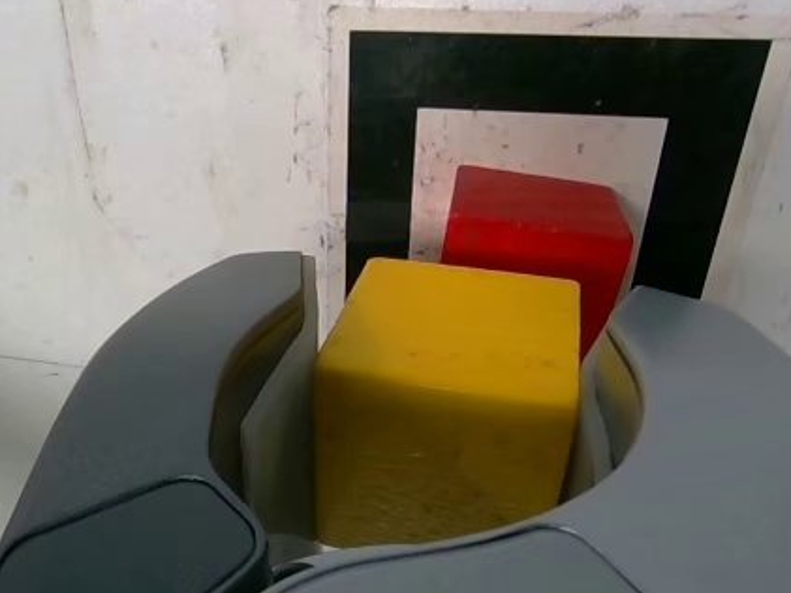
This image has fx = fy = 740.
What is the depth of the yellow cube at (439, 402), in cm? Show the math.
Real size: about 3.7 cm
Edges: (314, 402), (577, 402)
Size in pixels = 577 - 314 = 263 px
Distance = focal length * real size / size in pixels = 740 * 3.7 / 263 = 10.4 cm
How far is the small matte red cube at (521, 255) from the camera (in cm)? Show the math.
Real size: about 3.8 cm
Edges: (444, 241), (623, 275)
Size in pixels = sqrt((623 - 444)^2 + (275 - 241)^2) = 182 px
Distance = focal length * real size / size in pixels = 740 * 3.8 / 182 = 15.5 cm
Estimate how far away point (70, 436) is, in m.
0.083
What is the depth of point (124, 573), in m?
0.068
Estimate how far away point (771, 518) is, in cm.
6.5
